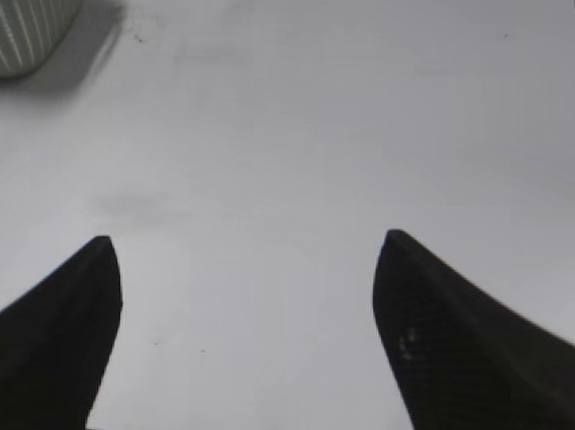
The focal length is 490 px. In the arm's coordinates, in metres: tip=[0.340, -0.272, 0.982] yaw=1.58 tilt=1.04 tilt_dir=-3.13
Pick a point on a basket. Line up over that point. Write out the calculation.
Basket: pixel (2, 18)
Where the gripper would land: (246, 410)
Error right in the picture ≈ -0.164 m
Error up in the picture ≈ 0.234 m
Picture right, in the arm's axes = (cos(yaw), sin(yaw)) = (cos(1.58), sin(1.58)) = (-0.009, 1.000)
Picture up, in the arm's axes = (-sin(yaw), cos(yaw)) = (-1.000, -0.009)
Move = error right × picture right + error up × picture up = -0.164 × (-0.009, 1.000) + 0.234 × (-1.000, -0.009) = (-0.233, -0.166) m
Goal = tip + move = (0.340, -0.272) + (-0.233, -0.166) = (0.107, -0.438) m
Distance to move = √((-0.233)² + (-0.166)²) = 0.286 m
Lined up already (within 0.02 m)? 0.286 ≥ 0.02, so no
